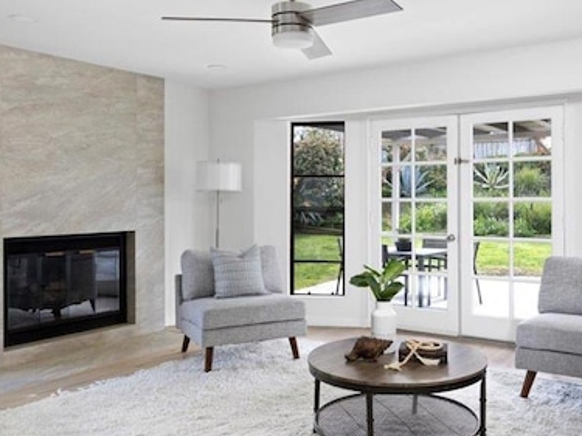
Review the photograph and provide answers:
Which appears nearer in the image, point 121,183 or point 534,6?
point 534,6

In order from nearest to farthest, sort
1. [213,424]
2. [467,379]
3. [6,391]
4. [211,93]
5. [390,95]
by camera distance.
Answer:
[467,379], [213,424], [6,391], [390,95], [211,93]

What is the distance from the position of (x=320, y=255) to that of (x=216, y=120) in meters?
1.86

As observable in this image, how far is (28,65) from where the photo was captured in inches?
197

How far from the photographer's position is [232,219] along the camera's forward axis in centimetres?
646

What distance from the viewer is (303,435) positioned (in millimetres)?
3204

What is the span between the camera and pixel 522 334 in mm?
3614

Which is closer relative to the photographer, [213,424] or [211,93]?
[213,424]

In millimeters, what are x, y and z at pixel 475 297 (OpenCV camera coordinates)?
(1647, 704, 5247)

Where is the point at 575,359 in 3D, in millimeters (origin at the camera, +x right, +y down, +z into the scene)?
(1664, 828, 3407)

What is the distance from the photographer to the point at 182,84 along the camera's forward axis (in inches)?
249

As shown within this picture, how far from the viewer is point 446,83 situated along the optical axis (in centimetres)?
496

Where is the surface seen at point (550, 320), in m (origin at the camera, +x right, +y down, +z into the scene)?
(1.61, 0.64, 3.62)

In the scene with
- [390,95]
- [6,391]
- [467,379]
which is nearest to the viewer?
[467,379]

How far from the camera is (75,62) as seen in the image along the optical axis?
5.33 metres

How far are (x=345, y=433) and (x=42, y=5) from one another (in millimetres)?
3081

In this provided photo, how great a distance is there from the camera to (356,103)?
18.0 ft

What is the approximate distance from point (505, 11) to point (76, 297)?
4.28 m

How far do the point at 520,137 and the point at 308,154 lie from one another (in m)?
2.16

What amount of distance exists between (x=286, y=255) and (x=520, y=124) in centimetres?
262

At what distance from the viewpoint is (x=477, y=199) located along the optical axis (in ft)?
17.1

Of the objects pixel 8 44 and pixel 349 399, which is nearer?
pixel 349 399

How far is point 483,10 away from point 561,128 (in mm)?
1557
